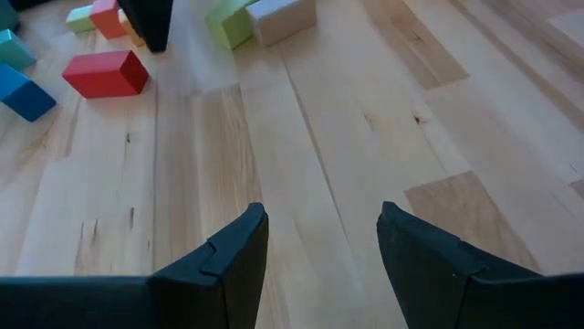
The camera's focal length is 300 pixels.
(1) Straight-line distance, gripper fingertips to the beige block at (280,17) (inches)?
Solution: Something like 8.9 in.
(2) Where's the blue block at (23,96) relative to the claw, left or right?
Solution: Left!
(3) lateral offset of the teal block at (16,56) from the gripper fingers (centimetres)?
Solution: Just about 32.3 cm to the left.
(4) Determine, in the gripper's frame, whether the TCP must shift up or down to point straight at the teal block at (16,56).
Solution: To aim directly at the teal block at (16,56), the end effector must shift, in its own frame, up.
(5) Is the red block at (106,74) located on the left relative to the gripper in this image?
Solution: yep
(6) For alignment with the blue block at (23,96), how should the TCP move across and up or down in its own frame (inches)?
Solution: In the gripper frame, pointing the fingers straight at the blue block at (23,96) calls for a shift of 10.2 in to the left and 1.0 in up.
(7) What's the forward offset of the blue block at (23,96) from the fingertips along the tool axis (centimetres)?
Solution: Close to 17.7 cm.
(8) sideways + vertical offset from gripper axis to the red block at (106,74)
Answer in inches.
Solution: The alignment correction needed for the red block at (106,74) in the end effector's frame is 7.0 in to the left and 1.7 in up.
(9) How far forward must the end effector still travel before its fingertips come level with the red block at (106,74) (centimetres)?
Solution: About 17.6 cm along the axis.
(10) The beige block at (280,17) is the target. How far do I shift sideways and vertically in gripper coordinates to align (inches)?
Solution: Move 0.9 in to the left and 3.6 in up.
